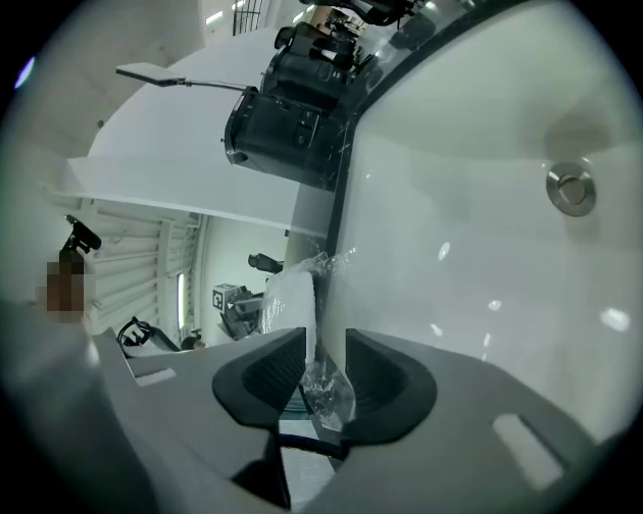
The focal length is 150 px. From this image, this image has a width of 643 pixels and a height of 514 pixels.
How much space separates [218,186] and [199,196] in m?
0.10

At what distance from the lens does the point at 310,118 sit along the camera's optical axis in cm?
83.6

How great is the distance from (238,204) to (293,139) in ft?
1.89

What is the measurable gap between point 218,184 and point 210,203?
10.0 cm

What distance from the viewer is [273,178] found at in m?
0.71

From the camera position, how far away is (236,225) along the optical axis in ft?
12.12

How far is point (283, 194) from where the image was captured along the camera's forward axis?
733 millimetres

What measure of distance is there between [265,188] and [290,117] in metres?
0.58

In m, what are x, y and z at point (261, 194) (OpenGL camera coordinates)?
(-0.291, 0.304, -0.694)

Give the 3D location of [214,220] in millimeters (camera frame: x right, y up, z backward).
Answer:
(-2812, 947, -3565)

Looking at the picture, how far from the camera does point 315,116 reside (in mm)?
843

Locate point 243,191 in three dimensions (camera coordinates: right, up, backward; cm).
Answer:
(-37.4, 31.3, -66.0)

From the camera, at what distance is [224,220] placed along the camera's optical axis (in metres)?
3.63

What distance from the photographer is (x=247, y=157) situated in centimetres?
90.8

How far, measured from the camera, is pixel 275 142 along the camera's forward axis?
2.685 feet

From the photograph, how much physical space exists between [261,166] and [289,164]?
0.24 meters

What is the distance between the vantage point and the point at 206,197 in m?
0.60
